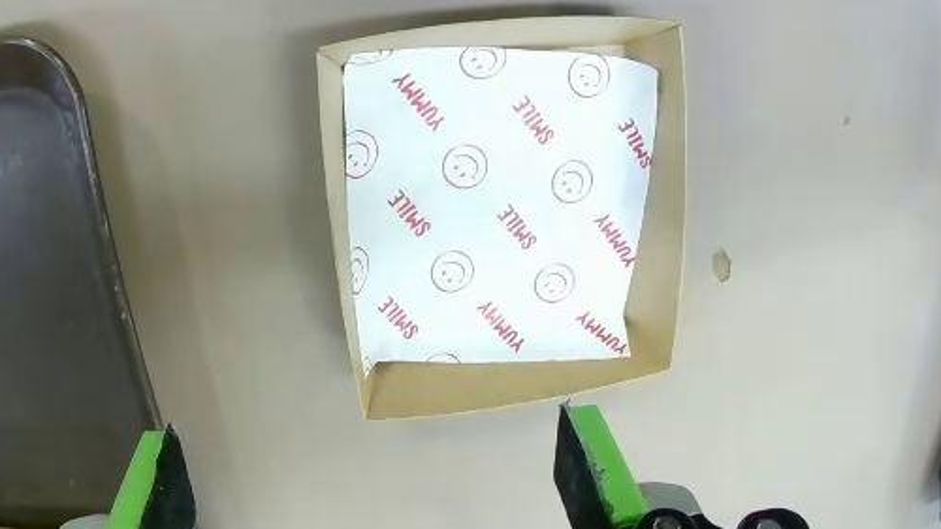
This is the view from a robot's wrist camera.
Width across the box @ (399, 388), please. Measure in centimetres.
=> Roughly 13.7 centimetres.
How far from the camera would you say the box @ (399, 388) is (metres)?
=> Roughly 0.271 metres.
